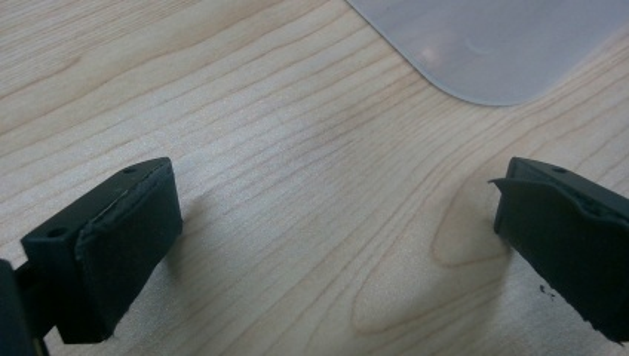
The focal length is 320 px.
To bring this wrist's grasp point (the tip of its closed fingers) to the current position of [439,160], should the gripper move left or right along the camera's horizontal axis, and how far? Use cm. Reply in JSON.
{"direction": "right", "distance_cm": 3.1}

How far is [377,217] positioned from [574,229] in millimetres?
47

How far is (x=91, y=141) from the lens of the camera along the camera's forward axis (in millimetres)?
104

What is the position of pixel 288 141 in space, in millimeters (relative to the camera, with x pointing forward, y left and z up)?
(106, 8, 12)

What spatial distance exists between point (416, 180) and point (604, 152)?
0.067 m

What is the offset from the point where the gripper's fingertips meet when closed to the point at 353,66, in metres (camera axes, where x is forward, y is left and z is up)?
(0.005, -0.004, 0.048)

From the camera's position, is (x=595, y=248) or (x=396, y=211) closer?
(x=595, y=248)

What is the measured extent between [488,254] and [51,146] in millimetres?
141

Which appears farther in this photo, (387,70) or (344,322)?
(387,70)

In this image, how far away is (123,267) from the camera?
6.3 cm

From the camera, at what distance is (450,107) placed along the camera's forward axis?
11.2 centimetres

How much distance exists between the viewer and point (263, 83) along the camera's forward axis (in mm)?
114

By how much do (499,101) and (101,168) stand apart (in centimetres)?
13.6

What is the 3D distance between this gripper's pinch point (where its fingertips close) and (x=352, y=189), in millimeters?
13

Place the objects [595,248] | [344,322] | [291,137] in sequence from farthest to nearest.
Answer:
[291,137] → [344,322] → [595,248]

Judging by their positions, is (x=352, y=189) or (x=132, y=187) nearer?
(x=132, y=187)

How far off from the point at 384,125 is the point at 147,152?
79mm

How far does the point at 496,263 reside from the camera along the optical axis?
0.093 m

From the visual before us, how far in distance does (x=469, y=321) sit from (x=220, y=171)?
84mm

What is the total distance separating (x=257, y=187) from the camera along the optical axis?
10.0 cm

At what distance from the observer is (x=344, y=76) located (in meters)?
0.116

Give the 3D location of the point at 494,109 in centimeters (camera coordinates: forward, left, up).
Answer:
(11.3, -6.4, 2.4)

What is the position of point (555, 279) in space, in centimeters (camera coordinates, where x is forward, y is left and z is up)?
(7.0, -5.3, -2.2)

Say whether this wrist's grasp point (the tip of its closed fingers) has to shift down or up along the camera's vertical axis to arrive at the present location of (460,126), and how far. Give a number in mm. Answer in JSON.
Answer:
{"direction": "up", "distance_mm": 24}

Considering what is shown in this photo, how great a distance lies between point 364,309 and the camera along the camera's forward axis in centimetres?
8.7

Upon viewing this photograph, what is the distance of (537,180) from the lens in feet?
0.244

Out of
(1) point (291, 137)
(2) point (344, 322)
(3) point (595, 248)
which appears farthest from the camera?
(1) point (291, 137)
